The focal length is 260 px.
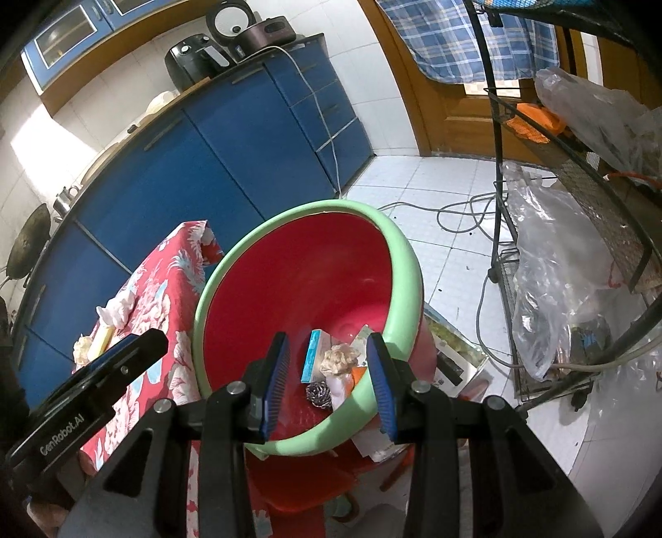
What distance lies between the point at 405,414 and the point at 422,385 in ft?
0.04

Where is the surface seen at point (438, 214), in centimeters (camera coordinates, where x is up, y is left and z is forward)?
(23.4, -42.2, 90.4)

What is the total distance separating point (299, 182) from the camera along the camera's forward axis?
3.334 ft

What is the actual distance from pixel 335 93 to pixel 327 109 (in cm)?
12.0

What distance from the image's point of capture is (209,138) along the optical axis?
0.69 meters

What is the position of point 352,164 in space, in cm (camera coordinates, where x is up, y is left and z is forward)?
(56.4, -11.7, 122.1)

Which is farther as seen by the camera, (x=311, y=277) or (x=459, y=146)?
(x=459, y=146)

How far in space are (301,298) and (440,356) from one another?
9.15 inches

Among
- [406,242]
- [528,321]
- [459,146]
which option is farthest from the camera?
[459,146]

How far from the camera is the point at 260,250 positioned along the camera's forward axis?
30.5 cm

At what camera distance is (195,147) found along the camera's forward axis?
0.66 meters

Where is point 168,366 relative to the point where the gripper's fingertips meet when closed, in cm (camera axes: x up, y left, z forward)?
(-4.8, 14.9, 6.0)

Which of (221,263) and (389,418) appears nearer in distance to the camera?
(389,418)

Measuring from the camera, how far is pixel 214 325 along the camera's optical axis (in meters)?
0.28

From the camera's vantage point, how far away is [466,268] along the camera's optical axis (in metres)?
0.72

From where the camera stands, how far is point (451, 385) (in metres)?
0.32

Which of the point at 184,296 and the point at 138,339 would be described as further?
the point at 184,296

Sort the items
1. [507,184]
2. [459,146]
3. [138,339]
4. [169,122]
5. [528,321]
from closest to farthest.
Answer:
[138,339] < [528,321] < [507,184] < [169,122] < [459,146]

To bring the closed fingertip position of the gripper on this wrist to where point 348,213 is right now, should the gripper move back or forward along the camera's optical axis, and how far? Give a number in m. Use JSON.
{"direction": "forward", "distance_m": 0.108}

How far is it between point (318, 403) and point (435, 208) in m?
0.86

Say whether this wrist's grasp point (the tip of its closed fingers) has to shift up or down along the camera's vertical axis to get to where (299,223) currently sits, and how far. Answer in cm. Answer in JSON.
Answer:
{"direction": "up", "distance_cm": 9.5}

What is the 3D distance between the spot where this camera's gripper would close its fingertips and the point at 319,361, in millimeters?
268

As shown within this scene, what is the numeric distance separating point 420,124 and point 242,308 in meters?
1.17

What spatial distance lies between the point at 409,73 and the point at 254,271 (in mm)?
1091

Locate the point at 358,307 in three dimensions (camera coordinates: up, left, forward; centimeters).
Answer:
(-5.4, -4.7, 41.1)

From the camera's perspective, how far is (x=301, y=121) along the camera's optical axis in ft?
3.05

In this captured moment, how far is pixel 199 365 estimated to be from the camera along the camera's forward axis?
0.23 meters
